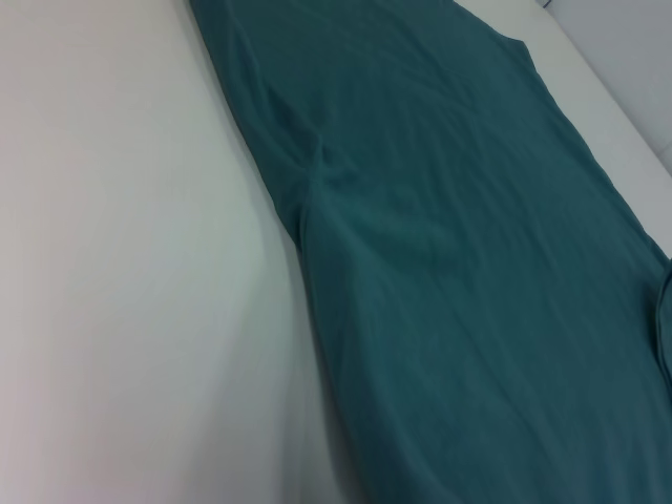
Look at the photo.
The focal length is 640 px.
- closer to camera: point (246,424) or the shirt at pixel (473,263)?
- Point (246,424) sits closer.
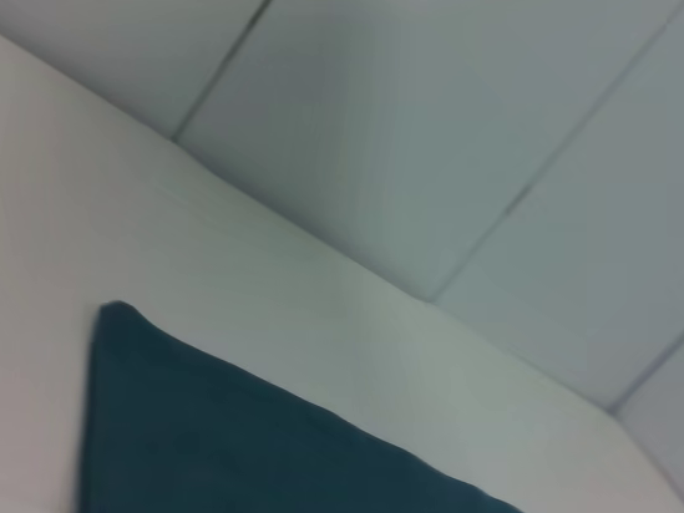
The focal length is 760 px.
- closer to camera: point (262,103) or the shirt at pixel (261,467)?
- The shirt at pixel (261,467) sits closer.
